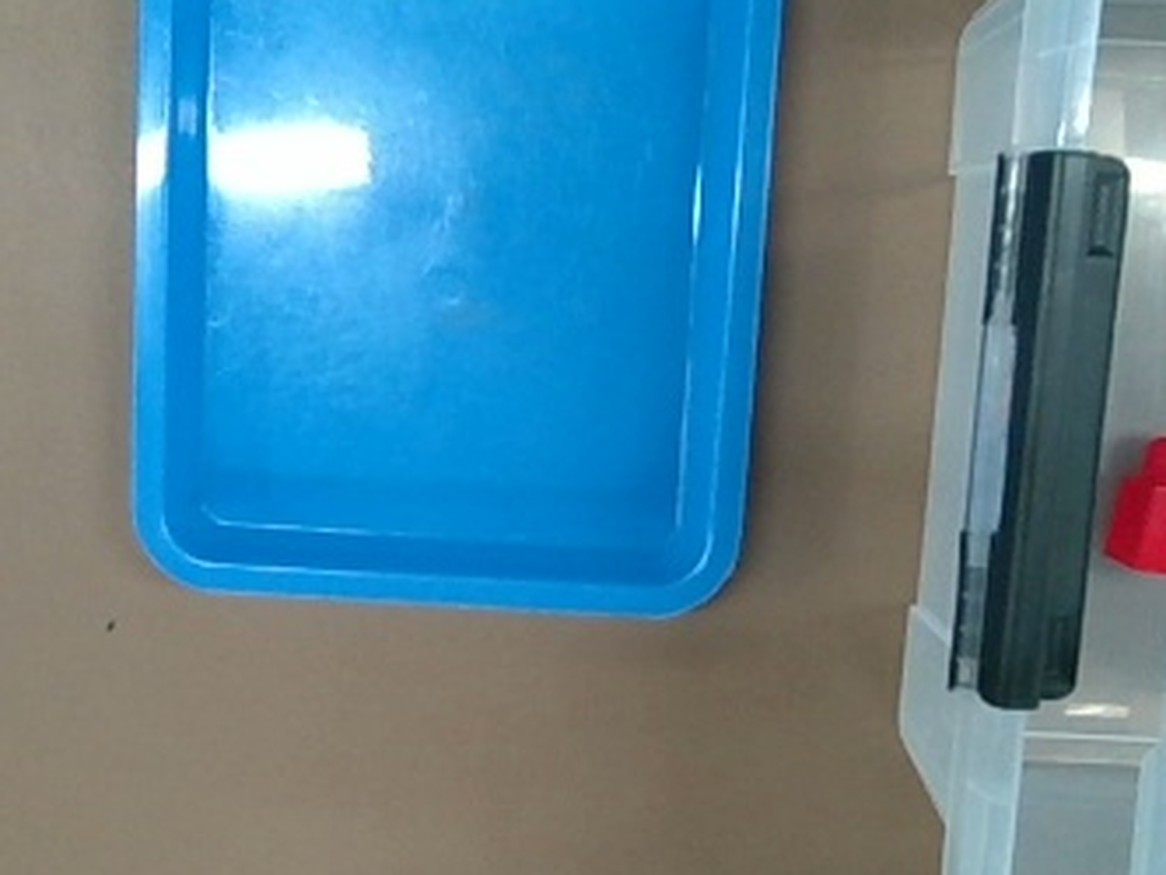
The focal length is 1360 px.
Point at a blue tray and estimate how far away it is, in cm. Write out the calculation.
Position in the image: (460, 47)
Opposite edges: (141, 193), (764, 214)
Size in pixels = √((764 - 141)² + (214 - 193)²) = 623 px
Physical size ≈ 26.4 cm
Distance = focal length × physical size / size in pixels = 1360 × 26.4 / 623 = 57.6 cm
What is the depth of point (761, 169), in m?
0.57
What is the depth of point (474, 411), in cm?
60.9
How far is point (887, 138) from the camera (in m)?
0.58
